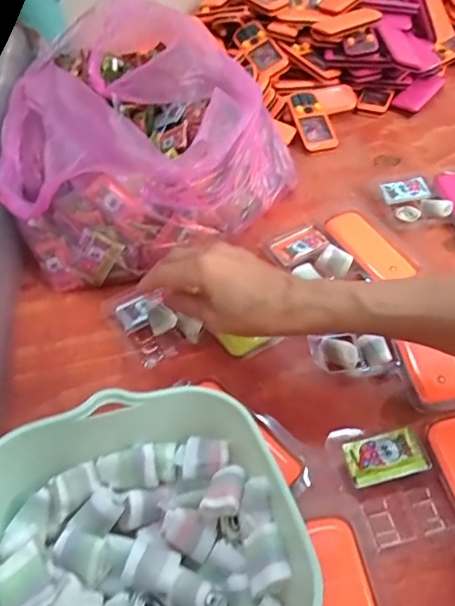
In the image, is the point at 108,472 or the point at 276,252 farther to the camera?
the point at 276,252

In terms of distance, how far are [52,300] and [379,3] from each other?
643mm

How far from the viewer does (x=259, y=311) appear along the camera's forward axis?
34.1 cm

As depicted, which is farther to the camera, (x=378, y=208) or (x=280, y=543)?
(x=378, y=208)

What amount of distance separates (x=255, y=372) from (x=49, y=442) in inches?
7.15

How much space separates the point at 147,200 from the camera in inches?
18.11

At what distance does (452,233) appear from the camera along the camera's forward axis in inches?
20.62

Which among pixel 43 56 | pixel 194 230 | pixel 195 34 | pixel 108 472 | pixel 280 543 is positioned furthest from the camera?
pixel 43 56

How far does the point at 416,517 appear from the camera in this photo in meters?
0.347

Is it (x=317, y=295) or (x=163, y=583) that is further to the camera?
(x=317, y=295)

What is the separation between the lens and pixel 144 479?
0.313 metres

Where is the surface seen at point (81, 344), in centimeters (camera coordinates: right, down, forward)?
(-13.2, 3.6, 46.0)

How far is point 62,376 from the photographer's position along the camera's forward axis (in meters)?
0.441

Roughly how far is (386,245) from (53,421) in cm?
35.7

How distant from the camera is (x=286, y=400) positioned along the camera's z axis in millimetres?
418

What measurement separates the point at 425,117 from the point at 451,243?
0.272m

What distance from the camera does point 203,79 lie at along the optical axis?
19.65 inches

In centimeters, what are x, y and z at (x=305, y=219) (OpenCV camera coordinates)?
(8.9, -9.6, 55.8)

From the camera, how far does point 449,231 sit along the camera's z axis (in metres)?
0.525

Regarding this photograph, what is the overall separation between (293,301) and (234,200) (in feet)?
0.563

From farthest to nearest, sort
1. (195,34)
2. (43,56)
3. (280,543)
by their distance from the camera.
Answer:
(43,56)
(195,34)
(280,543)

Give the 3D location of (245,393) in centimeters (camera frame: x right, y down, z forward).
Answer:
(1.5, 7.3, 41.2)

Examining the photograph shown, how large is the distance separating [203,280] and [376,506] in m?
0.199
